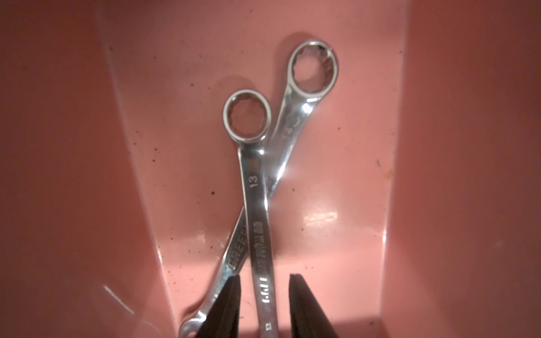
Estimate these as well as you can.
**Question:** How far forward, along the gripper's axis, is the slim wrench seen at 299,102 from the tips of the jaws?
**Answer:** Around 3 cm.

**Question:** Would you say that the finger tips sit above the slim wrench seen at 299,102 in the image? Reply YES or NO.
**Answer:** NO.

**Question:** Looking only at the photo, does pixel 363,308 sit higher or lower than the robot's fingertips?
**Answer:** Lower.

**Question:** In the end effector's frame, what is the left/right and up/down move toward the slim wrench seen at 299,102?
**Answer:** Right 1 cm, then up 7 cm.

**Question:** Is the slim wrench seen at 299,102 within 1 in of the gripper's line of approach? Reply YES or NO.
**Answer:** NO.

